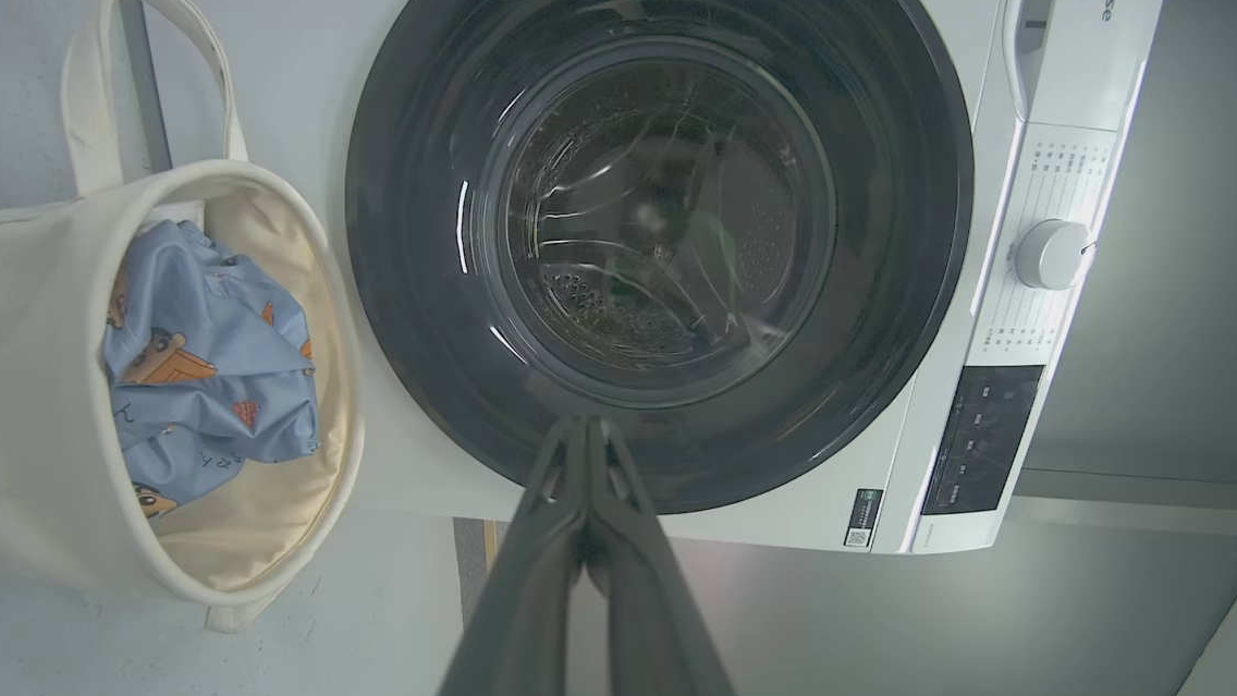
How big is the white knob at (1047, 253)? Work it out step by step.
Real size: about 5.6 cm
Edges: (1017, 249), (1086, 259)
Apparent size = sqrt((1086 - 1017)^2 + (259 - 249)^2) = 70 px
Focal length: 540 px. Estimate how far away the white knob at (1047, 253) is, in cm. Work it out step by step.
Distance from the camera = focal length * real size / apparent size = 540 * 5.6 / 70 = 43.2 cm
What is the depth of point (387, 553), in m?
1.049
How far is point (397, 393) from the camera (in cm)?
53.7
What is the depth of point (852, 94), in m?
0.389
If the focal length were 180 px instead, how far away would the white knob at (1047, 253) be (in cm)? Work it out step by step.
Distance from the camera = focal length * real size / apparent size = 180 * 5.6 / 70 = 14.4 cm
